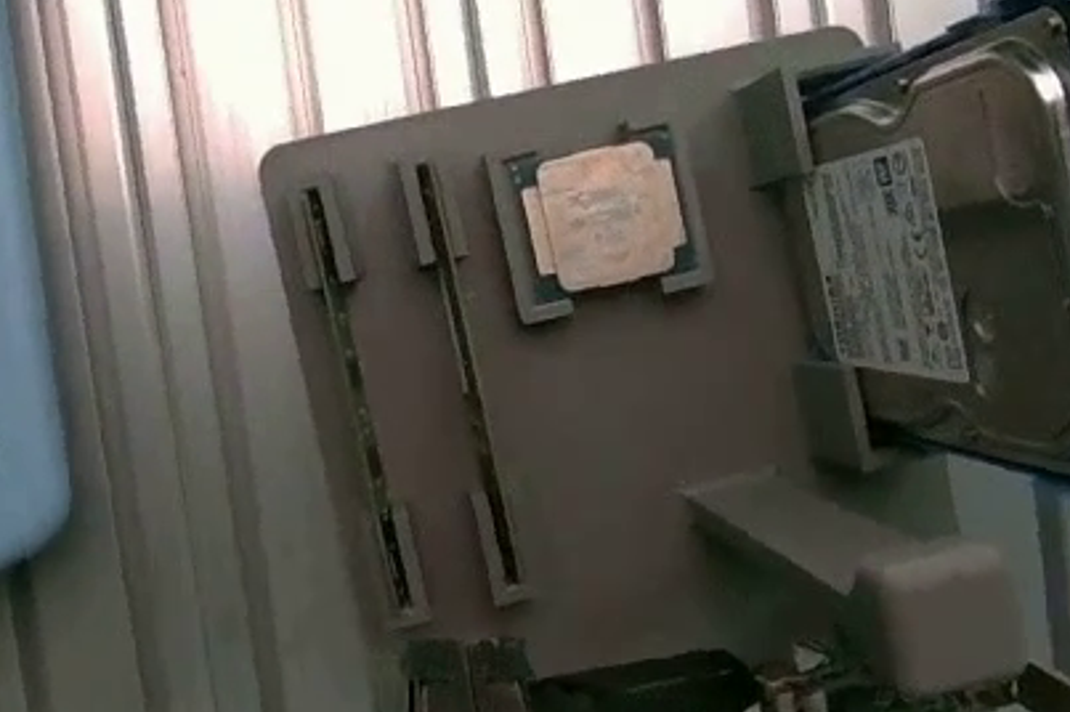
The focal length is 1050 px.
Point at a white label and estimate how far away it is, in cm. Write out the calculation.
Position in the image: (872, 211)
Opposite edges: (861, 155), (904, 373)
Size in pixels = sqrt((904 - 861)^2 + (373 - 155)^2) = 222 px
Physical size ≈ 6.1 cm
Depth = focal length * physical size / size in pixels = 1050 * 6.1 / 222 = 28.9 cm
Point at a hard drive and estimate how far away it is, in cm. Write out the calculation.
Position in the image: (967, 211)
Opposite edges: (963, 40), (1037, 470)
Size in pixels = sqrt((1037 - 963)^2 + (470 - 40)^2) = 436 px
Physical size ≈ 10.0 cm
Depth = focal length * physical size / size in pixels = 1050 * 10.0 / 436 = 24.1 cm
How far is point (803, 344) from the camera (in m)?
0.350
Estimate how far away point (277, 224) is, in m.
0.347
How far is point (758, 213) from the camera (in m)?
0.349
